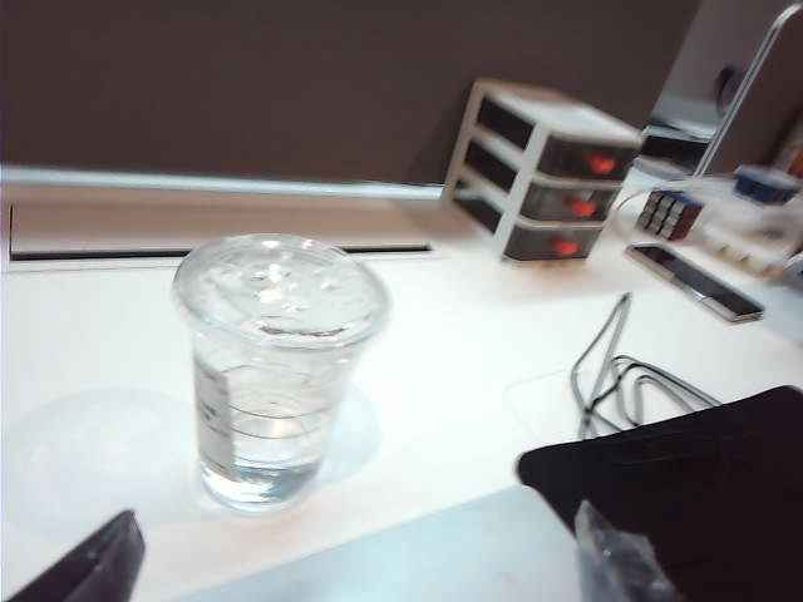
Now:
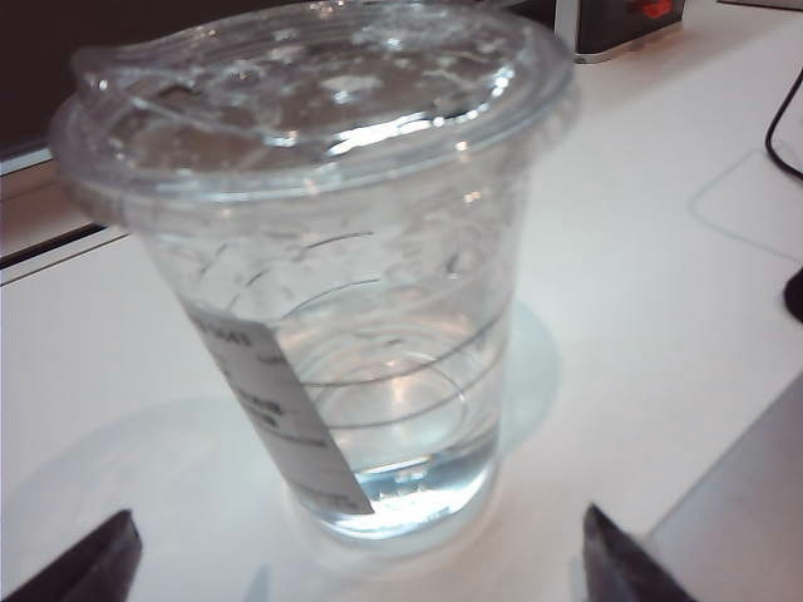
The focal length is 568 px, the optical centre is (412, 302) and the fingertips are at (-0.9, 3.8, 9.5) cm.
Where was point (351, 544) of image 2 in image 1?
[218, 499]
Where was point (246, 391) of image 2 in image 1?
[203, 400]
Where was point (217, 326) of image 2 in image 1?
[206, 370]
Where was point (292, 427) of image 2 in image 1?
[216, 423]
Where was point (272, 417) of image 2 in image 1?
[209, 415]
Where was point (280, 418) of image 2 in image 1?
[213, 417]
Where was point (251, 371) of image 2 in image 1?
[210, 393]
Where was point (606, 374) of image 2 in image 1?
[396, 460]
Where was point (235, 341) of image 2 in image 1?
[210, 378]
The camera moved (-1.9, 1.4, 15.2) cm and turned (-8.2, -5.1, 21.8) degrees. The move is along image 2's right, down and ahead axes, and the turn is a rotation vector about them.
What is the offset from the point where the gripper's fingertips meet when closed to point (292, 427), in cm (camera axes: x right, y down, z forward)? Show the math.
Match in image 1: (216, 423)
Lens distortion: small, but there's too little parallax to triangulate reliably
Estimated depth: about 11.5 cm
Right of the camera = (x - centre x) * depth / focal length = (292 - 412) * 11.5 / 568 = -2.4 cm
Down from the camera = (y - centre y) * depth / focal length = (427 - 302) * 11.5 / 568 = 2.5 cm
From the fingertips = (right, down, depth) - fingertips = (-2.4, 2.5, 11.5) - (-0.9, 3.8, 9.5) = (-1.5, -1.3, 2.0) cm
Between the fingers? no
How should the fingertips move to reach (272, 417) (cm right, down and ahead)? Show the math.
Match in image 1: (209, 415)
Lens distortion: small, but there's too little parallax to triangulate reliably
Estimated depth: about 11.4 cm
Right of the camera = (x - centre x) * depth / focal length = (272 - 412) * 11.4 / 568 = -2.8 cm
Down from the camera = (y - centre y) * depth / focal length = (417 - 302) * 11.4 / 568 = 2.3 cm
From the fingertips = (right, down, depth) - fingertips = (-2.8, 2.3, 11.4) - (-0.9, 3.8, 9.5) = (-1.9, -1.5, 1.9) cm
Between the fingers? no
